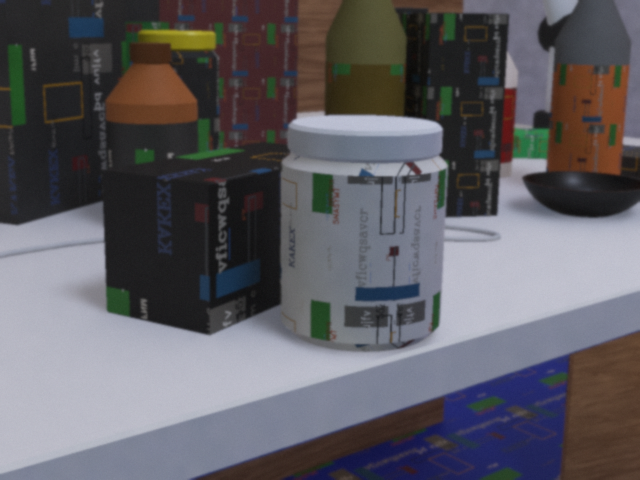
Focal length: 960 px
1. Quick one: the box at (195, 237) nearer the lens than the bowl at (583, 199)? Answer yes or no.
Yes.
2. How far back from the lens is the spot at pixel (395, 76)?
~750 mm.
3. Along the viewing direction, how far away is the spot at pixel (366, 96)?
~744 mm.
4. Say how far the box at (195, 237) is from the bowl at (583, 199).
~395 mm.
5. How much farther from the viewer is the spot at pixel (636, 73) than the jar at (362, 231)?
~3285 mm.
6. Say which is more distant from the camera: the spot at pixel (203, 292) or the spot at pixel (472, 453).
The spot at pixel (472, 453).
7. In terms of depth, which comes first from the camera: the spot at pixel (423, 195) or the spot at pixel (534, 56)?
The spot at pixel (423, 195).
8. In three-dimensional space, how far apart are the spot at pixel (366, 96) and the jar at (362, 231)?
~317 mm.
